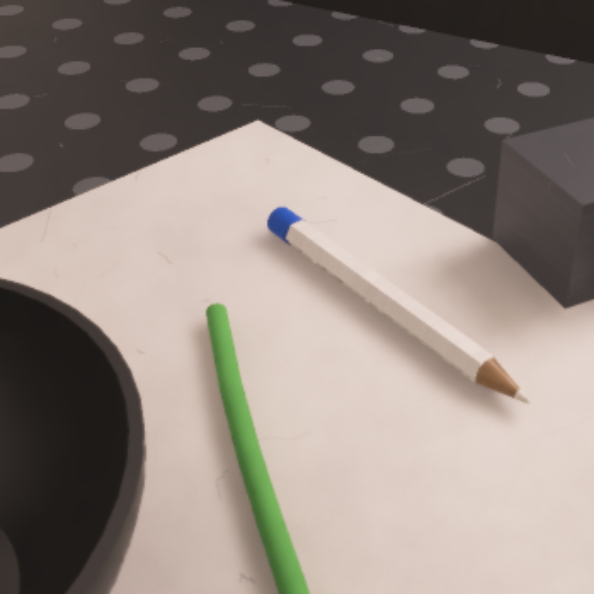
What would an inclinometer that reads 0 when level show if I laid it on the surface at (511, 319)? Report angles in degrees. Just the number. 0
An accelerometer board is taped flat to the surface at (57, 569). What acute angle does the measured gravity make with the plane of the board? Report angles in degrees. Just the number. 49
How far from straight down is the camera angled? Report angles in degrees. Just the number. 52
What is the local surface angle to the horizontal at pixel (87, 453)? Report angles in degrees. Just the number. 53
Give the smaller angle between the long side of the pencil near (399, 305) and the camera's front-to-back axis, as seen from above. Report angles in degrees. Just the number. 34
